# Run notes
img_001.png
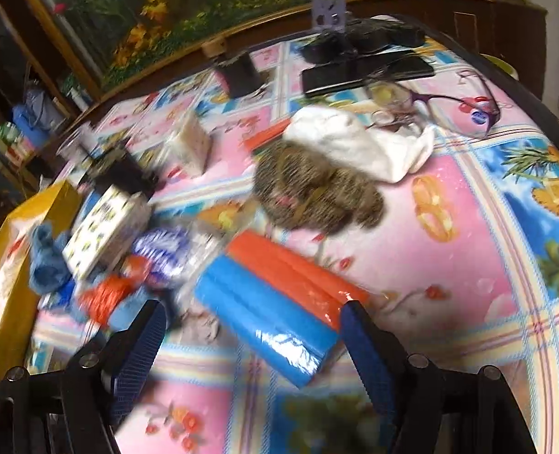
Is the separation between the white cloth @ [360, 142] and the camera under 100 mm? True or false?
false
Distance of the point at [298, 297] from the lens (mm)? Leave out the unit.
131
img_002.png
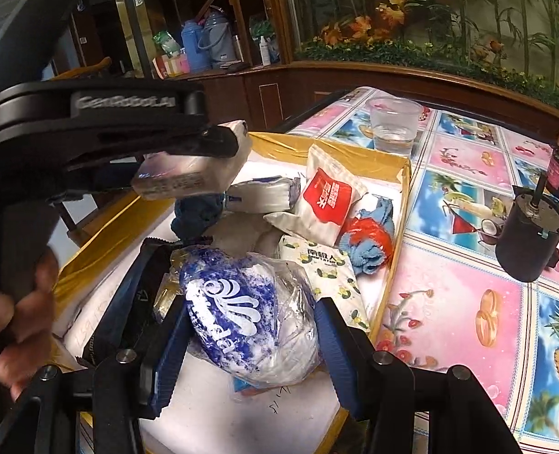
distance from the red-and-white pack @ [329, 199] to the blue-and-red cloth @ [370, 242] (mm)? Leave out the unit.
58
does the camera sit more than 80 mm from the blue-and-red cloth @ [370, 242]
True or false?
true
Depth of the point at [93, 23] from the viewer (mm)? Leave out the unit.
2176
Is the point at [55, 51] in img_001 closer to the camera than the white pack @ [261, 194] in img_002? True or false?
false
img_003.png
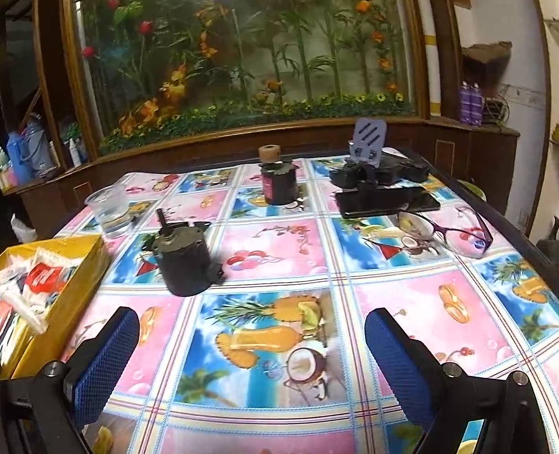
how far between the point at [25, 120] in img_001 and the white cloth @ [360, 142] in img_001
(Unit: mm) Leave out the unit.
2006
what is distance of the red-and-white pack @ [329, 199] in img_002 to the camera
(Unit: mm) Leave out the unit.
231
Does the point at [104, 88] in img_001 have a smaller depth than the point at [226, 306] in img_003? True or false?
false
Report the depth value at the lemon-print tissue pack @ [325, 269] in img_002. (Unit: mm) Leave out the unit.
173
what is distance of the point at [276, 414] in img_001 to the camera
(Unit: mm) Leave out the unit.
116
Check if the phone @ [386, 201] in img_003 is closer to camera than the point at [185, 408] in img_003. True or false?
false
